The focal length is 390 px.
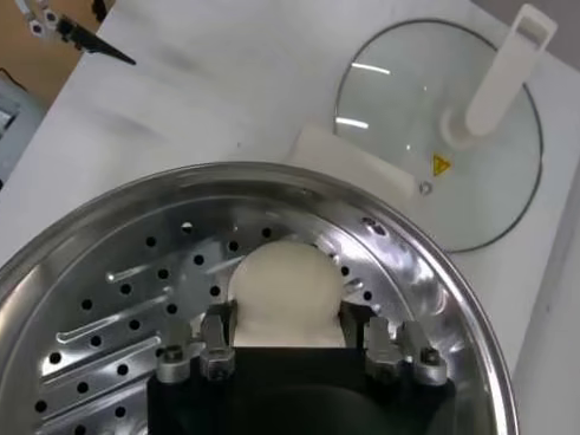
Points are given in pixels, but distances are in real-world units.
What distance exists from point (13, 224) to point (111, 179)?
0.327 feet

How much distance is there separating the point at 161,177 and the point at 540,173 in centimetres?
50.6

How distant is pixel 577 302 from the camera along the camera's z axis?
18.14 inches

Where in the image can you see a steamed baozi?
(286, 290)

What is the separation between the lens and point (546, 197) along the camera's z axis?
0.514m

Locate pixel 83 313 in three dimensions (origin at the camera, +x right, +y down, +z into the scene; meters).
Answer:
(-0.127, 0.059, 0.233)

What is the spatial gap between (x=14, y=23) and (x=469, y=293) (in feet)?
4.475

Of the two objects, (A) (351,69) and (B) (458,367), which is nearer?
(B) (458,367)

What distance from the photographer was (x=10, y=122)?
33.40 inches

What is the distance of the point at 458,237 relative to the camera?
471 millimetres

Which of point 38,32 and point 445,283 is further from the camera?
point 38,32

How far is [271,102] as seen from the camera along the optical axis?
0.441 m

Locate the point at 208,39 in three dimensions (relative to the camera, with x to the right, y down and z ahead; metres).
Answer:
(-0.091, -0.198, 0.433)

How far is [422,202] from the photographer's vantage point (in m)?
0.462

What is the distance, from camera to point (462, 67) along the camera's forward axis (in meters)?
0.506

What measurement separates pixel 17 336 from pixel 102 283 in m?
0.052

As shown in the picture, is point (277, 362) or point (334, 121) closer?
point (277, 362)

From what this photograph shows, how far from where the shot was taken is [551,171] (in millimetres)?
521
